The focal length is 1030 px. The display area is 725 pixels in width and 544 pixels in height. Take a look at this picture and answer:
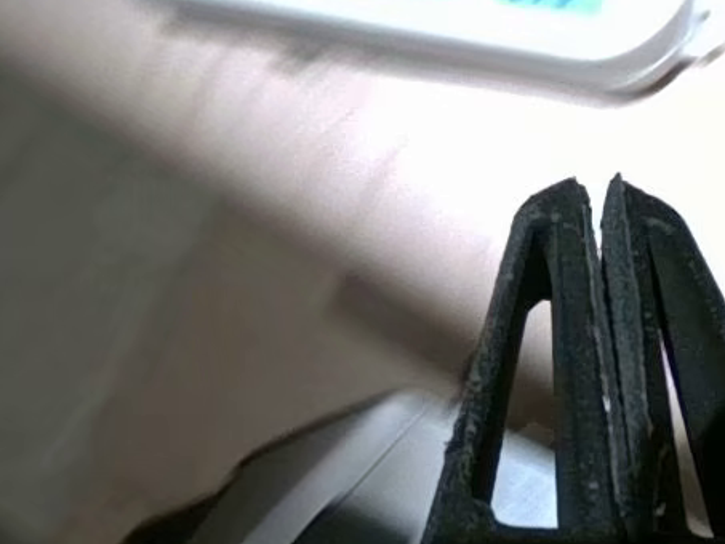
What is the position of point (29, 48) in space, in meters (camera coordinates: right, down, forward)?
(-0.117, -0.080, 0.385)

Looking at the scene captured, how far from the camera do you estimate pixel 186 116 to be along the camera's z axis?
13.82 inches

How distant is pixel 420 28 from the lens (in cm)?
28.5

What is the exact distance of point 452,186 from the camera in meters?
0.303

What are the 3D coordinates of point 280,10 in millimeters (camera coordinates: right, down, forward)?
(-23, -77, 308)

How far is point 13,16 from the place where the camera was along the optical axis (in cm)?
39.2

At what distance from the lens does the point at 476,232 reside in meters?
0.296

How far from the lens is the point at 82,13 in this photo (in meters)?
0.379

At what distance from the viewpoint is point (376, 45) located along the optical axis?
31.6cm

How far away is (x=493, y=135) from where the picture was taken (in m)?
0.301

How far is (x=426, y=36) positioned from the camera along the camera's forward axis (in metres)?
0.286
